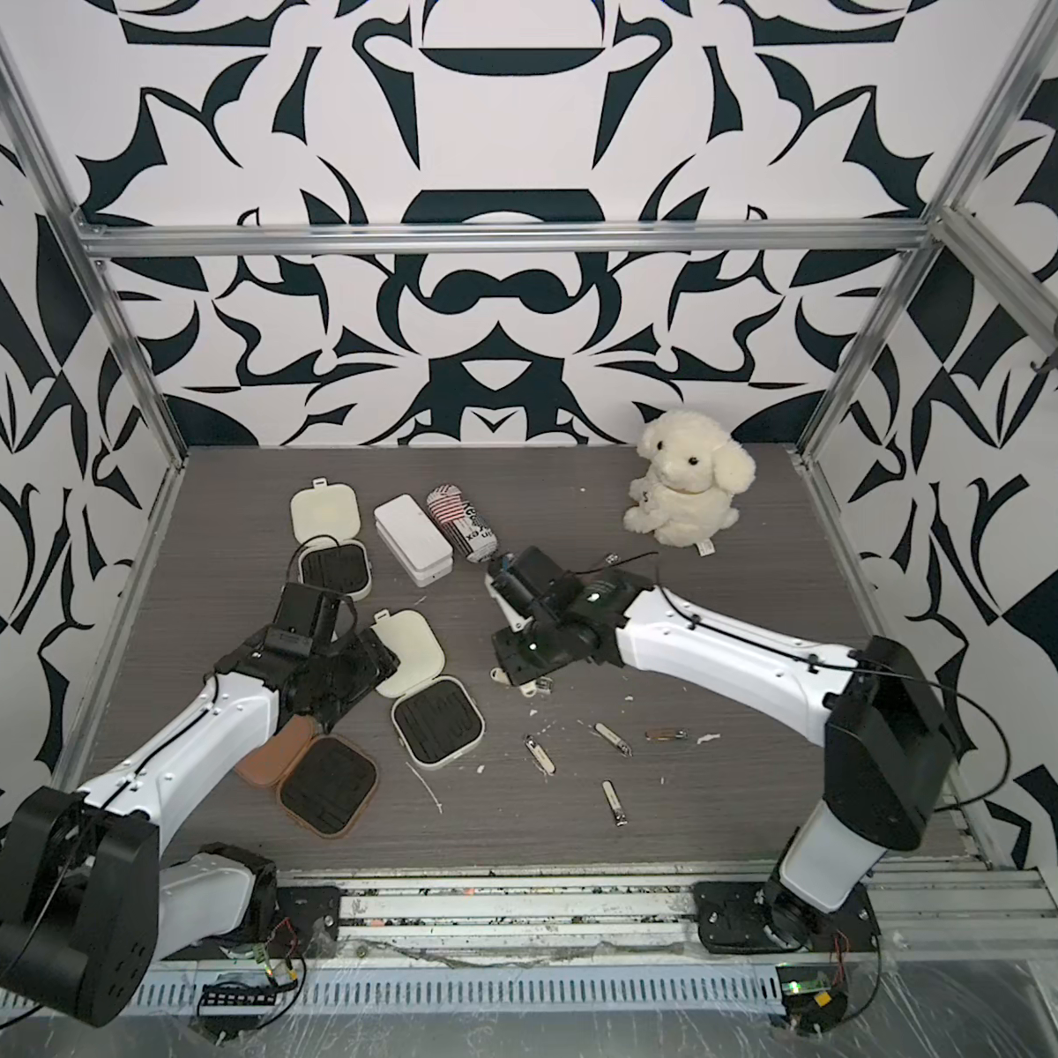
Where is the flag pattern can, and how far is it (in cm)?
(475, 538), 106.2 cm
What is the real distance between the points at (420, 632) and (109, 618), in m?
0.512
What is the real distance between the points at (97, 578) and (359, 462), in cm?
48.2
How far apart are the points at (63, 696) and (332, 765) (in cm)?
41.3
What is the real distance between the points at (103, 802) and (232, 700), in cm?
14.1
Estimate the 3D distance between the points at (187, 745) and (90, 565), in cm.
62.0
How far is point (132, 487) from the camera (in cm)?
112.2
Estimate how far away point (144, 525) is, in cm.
118.4
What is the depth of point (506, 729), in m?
0.904
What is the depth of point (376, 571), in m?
1.060
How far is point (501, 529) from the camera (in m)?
1.075
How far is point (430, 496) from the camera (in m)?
1.126
